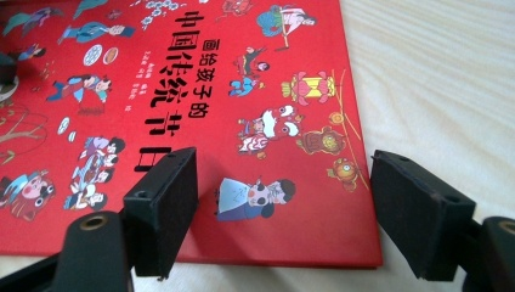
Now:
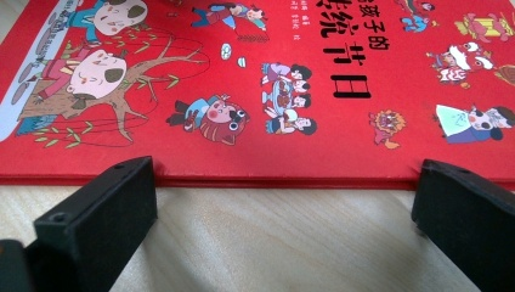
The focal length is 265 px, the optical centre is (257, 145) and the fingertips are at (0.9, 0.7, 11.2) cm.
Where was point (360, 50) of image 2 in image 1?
[178, 119]
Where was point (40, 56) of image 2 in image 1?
out of view
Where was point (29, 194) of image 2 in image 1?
out of view
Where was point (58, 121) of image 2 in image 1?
out of view
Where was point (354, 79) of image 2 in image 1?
[159, 152]
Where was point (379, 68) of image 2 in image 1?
[187, 139]
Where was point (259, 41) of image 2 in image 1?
[94, 114]
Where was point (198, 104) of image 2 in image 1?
[20, 179]
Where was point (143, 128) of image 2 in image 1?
out of view
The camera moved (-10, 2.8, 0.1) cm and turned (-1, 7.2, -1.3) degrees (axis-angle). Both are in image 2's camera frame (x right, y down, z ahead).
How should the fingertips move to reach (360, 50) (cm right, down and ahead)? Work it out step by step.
Match in image 1: (178, 119)
Lens distortion: small
With the camera's turn undone = (178, 119) rotated by (1, -7.2, 1.3) degrees = (141, 111)
Parallax in x = 141 − 360 = -219 px
Pixels from centre = 141 − 257 = -116 px
Depth = (focal length × move right − pixels from centre × move ahead) / parallax = (265 × (-10) − (-116) × 0.1) / (-219) = (-2650 − (-11.6)) / (-219) = -2638.4 / (-219) = 12.0 cm
Right of the camera = (x − centre x) × depth / focal length = (360 − 257) × 12.0 / 265 = 4.7 cm
Down from the camera = (y − centre y) × depth / focal length = (50 − 145) × 12.0 / 265 = -4.3 cm
From the fingertips = (right, down, depth) − fingertips = (4.7, -4.3, 12.0) − (0.9, 0.7, 11.2) = (3.8, -5.0, 0.8) cm
Is that point where the fingertips would close? no
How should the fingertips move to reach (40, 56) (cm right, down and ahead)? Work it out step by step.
Match in image 1: out of view, so can't triangulate
Depth by eye ≈ 10.6 cm
Right of the camera = (x − centre x) × depth / focal length = (40 − 257) × 10.6 / 265 = -8.7 cm
Down from the camera = (y − centre y) × depth / focal length = (56 − 145) × 10.6 / 265 = -3.6 cm
From the fingertips = (right, down, depth) − fingertips = (-8.7, -3.6, 10.6) − (0.9, 0.7, 11.2) = (-9.6, -4.3, -0.6) cm
Is that point where the fingertips would close? no
